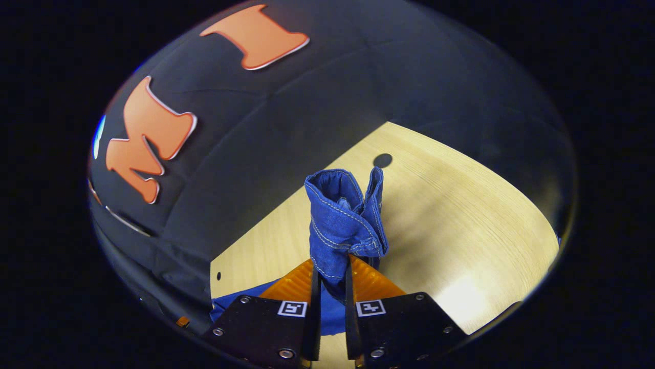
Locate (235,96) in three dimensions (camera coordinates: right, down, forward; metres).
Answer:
(-0.188, -0.208, 0.236)

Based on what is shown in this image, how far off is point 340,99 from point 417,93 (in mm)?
257

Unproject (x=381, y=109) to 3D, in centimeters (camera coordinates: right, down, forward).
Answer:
(15.4, -26.1, 40.6)

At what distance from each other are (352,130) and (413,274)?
409 mm

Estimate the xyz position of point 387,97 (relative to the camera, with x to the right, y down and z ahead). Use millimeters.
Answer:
(167, -296, 377)

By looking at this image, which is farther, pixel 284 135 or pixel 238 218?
pixel 238 218

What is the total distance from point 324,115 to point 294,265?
40.4cm

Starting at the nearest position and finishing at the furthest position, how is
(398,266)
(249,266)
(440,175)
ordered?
1. (398,266)
2. (440,175)
3. (249,266)

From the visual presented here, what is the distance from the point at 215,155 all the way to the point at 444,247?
19.17 inches

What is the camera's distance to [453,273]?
0.491 feet

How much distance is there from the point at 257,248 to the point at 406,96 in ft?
2.294

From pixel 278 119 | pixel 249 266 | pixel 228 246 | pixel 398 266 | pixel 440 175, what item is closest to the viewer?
pixel 398 266

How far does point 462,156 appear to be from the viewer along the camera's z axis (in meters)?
0.244

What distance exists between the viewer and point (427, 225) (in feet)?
0.736

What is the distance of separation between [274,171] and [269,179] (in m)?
0.028

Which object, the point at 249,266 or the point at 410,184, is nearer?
the point at 410,184

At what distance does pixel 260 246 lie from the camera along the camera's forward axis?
443 mm

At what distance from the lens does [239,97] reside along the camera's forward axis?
0.242m

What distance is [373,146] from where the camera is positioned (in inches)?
16.77

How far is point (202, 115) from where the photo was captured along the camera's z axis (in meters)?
0.226

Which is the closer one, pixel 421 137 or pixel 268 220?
pixel 421 137

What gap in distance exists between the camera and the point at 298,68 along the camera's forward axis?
0.803ft

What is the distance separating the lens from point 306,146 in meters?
0.400
